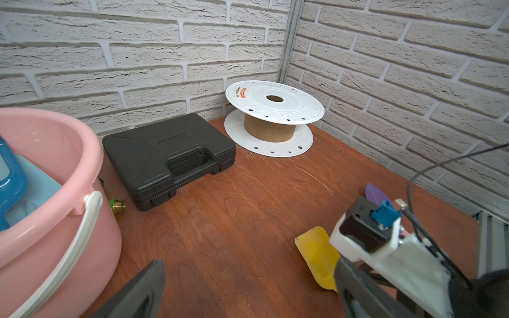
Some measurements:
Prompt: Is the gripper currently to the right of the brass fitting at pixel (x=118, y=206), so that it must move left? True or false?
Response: true

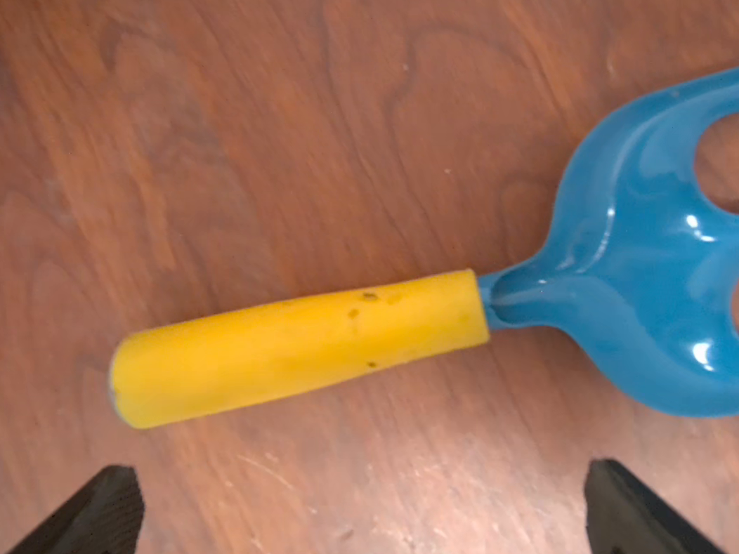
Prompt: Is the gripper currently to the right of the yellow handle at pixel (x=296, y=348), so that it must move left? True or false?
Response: true

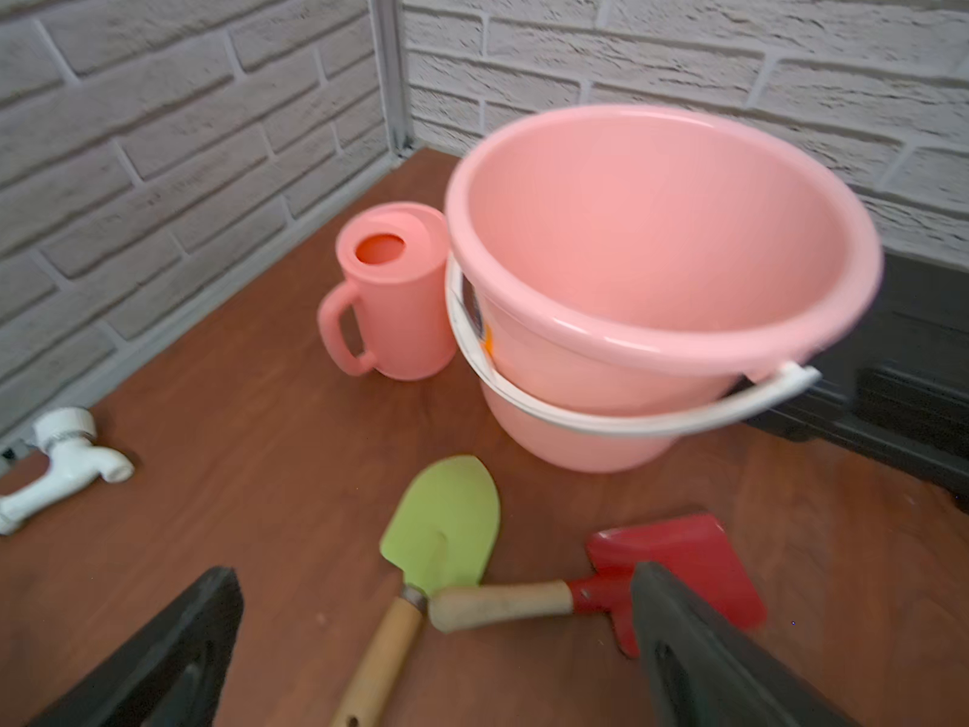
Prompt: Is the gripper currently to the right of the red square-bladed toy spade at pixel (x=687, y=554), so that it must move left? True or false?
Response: false

